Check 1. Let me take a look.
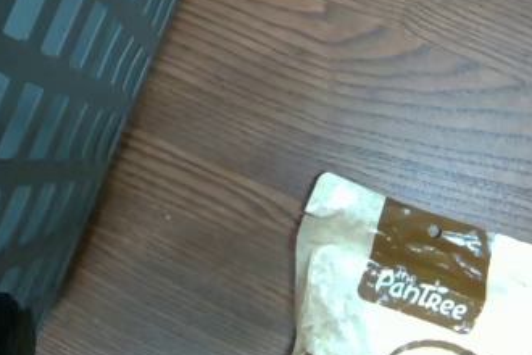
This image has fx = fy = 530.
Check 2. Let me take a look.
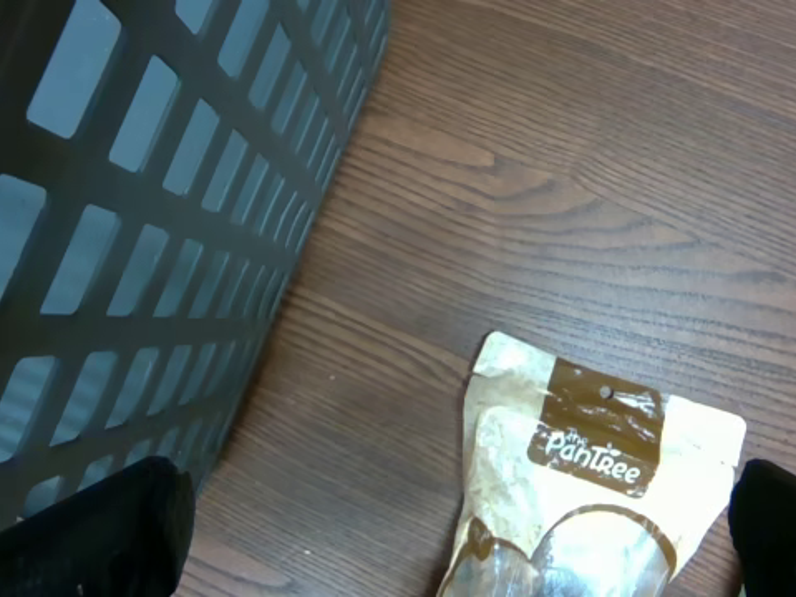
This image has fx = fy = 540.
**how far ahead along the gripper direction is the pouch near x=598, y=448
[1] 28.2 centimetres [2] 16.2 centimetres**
2

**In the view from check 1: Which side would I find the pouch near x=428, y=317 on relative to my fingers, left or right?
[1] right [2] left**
1

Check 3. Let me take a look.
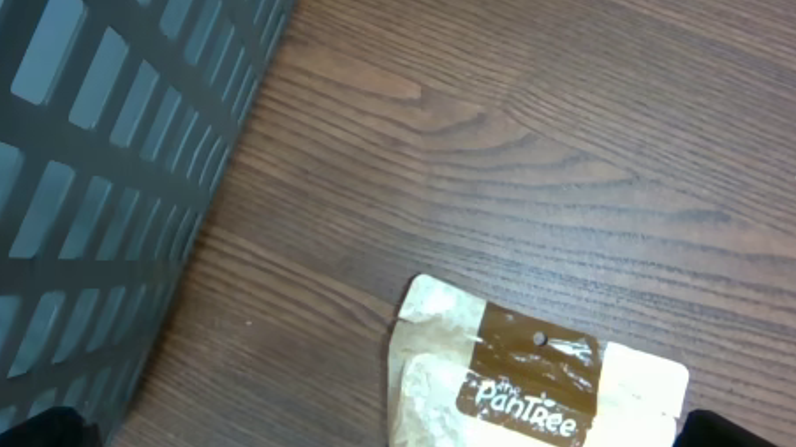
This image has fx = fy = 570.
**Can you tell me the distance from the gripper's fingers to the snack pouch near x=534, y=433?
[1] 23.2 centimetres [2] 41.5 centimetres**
1

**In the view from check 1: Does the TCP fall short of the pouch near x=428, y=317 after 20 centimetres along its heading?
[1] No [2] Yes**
1

